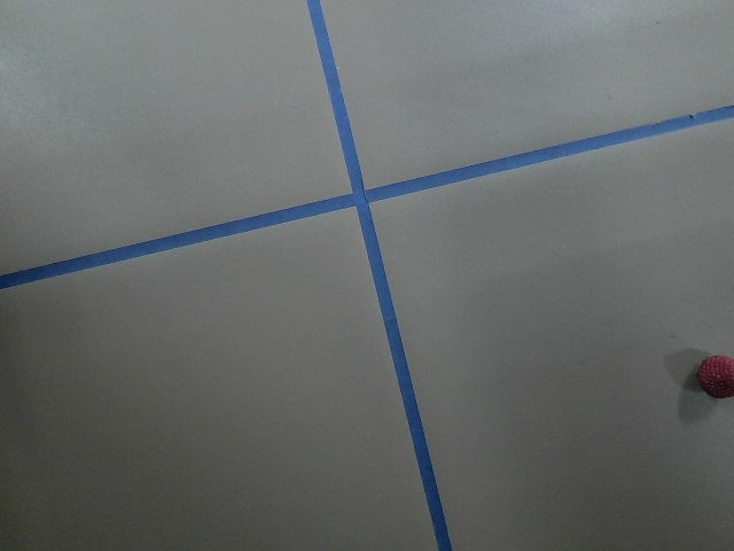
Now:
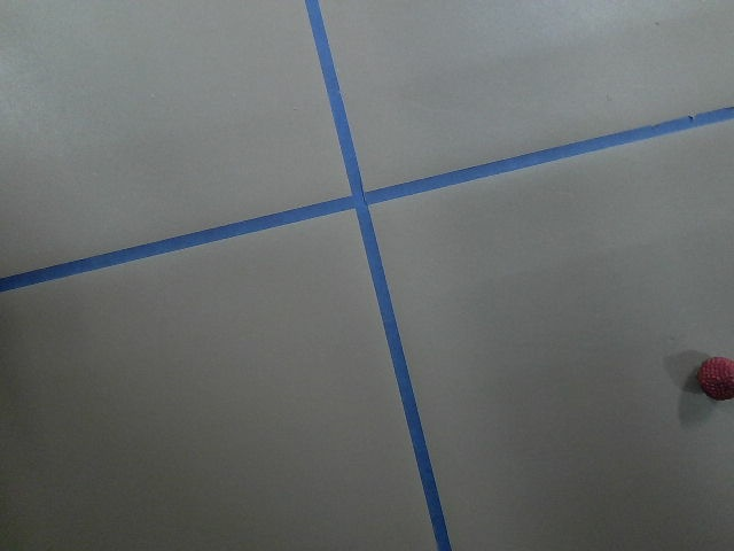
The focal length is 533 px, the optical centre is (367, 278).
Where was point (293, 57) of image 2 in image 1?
[293, 55]
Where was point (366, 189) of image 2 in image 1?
[367, 187]
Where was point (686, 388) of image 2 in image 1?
[686, 386]
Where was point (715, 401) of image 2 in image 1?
[715, 399]
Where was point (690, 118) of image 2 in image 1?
[691, 117]
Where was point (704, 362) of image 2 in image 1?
[704, 360]
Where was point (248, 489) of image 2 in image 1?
[248, 487]
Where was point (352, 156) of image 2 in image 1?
[353, 154]
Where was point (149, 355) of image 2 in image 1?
[149, 352]
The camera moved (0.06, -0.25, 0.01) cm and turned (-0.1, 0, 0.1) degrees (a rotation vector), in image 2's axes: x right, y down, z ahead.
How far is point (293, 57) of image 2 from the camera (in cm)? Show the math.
Same point in image 1: (293, 55)
Lens distortion: small
Corrected for the turn = (293, 55) rotated by (0.1, 0, -0.1) degrees = (293, 54)
Disparity in y = 54 − 57 = -3 px, too small to triangulate
Depth ≈ 40.7 cm
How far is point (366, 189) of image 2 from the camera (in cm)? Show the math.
Same point in image 1: (367, 187)
Lens distortion: small
Corrected for the turn = (367, 187) rotated by (0.1, 0, -0.1) degrees = (367, 186)
Disparity in y = 186 − 189 = -3 px, too small to triangulate
Depth ≈ 40.5 cm
